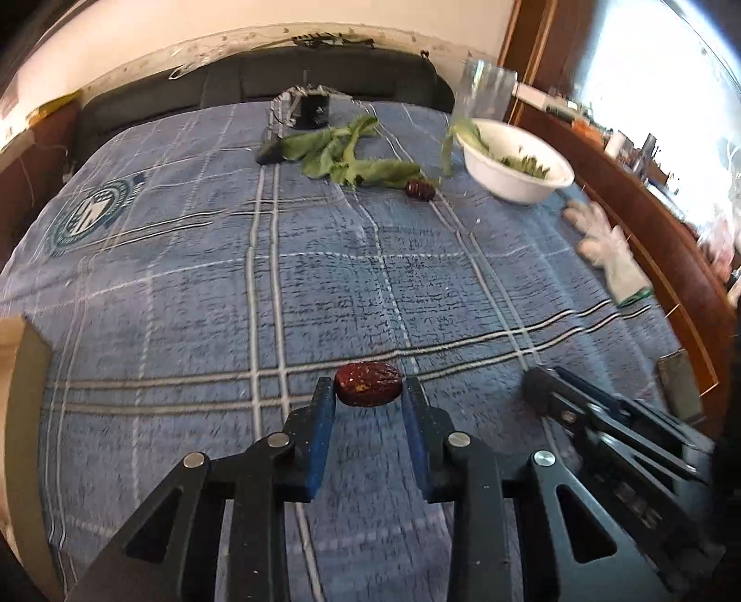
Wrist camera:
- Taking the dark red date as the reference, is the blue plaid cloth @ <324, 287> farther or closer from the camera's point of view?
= farther
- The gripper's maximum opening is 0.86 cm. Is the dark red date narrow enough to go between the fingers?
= No.
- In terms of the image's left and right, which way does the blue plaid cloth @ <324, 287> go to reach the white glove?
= right
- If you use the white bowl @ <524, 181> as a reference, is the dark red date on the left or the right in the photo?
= left
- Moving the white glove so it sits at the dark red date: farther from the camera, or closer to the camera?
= closer
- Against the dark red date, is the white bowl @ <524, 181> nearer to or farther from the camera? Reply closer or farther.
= farther
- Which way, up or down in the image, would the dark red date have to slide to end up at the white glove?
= up
